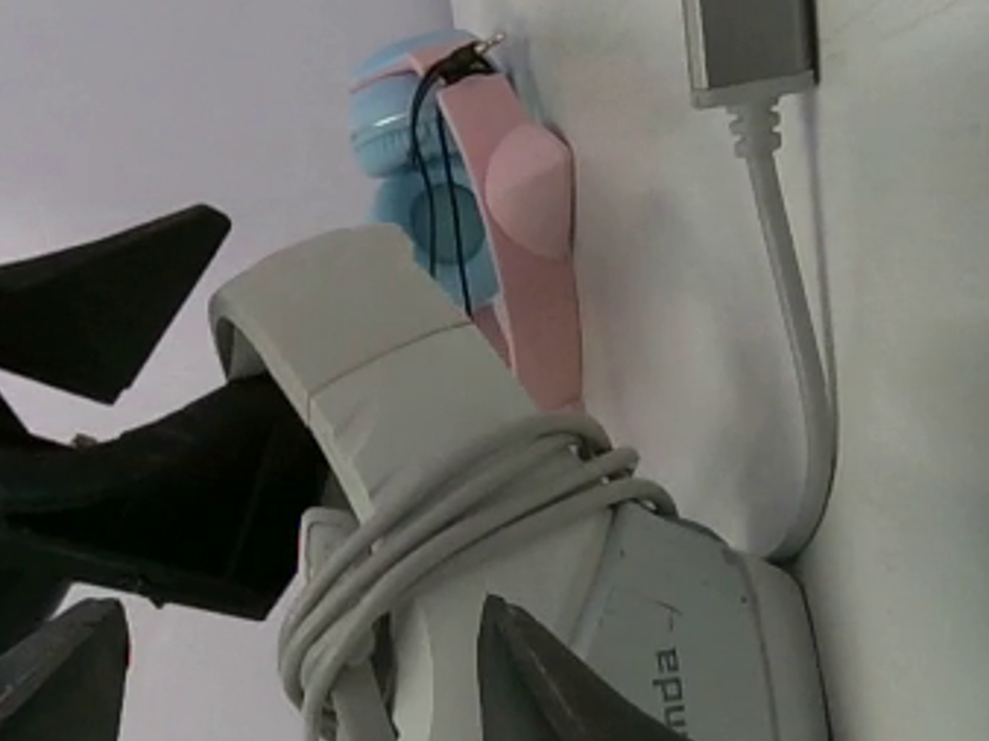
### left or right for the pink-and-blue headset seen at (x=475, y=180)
right

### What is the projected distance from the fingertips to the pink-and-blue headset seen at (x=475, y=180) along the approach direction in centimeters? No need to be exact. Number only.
29

